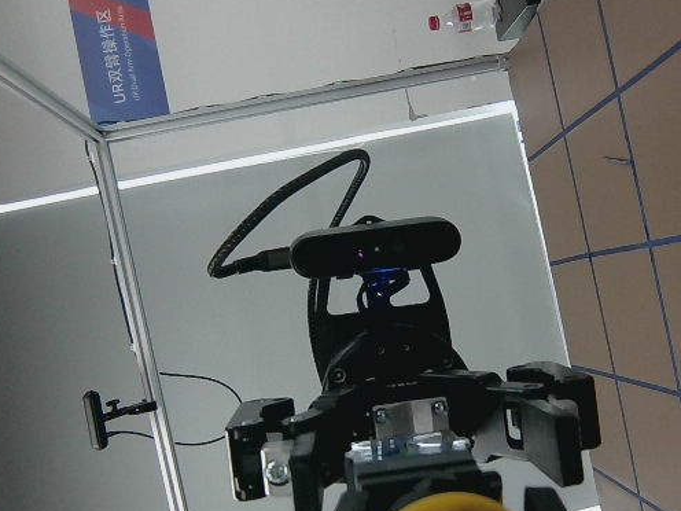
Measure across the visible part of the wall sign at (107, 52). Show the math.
True size ≈ 29.6 cm
Edges: (80, 58), (156, 43)
Size in the image = √((156 - 80)² + (58 - 43)²) = 77 px
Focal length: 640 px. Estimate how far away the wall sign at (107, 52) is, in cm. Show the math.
Depth = focal length × true size / size in the image = 640 × 29.6 / 77 = 246.0 cm
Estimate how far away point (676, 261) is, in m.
0.925
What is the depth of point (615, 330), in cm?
118.0
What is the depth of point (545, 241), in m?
1.450
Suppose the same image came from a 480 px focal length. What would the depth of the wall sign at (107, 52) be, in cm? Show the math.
Depth = focal length × true size / size in the image = 480 × 29.6 / 77 = 184.5 cm
